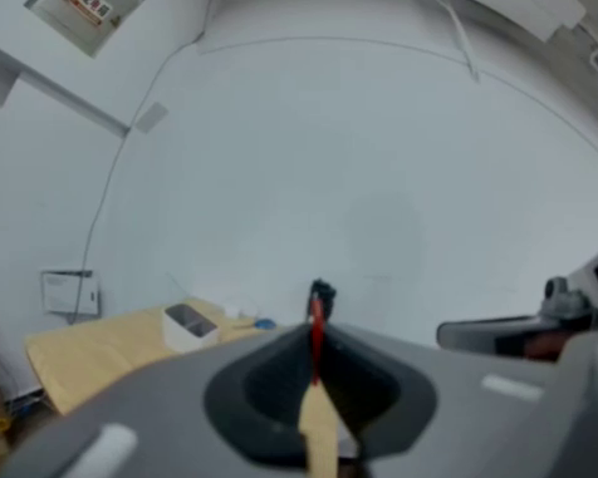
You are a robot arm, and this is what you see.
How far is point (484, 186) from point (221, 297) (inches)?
45.0 inches

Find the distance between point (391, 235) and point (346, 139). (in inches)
15.6 inches

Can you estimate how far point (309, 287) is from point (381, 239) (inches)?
11.8 inches

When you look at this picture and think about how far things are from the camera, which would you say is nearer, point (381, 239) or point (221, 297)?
point (381, 239)

